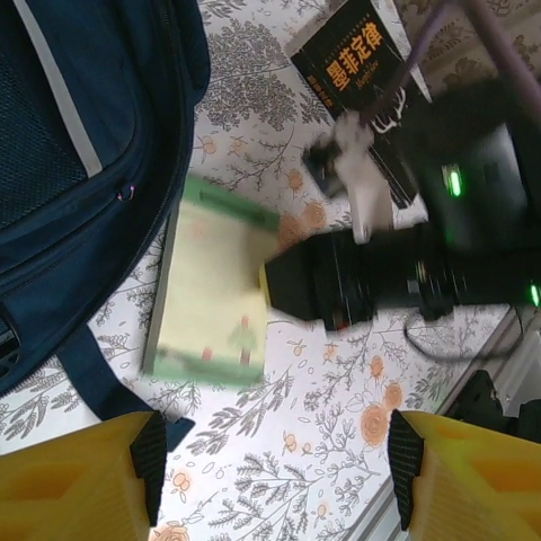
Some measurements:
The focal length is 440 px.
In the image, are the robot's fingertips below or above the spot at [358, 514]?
Above
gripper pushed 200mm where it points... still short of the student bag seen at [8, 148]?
No
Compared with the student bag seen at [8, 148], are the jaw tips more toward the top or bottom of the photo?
Bottom
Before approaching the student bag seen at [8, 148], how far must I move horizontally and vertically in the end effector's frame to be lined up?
0.113m to the left, 0.038m up
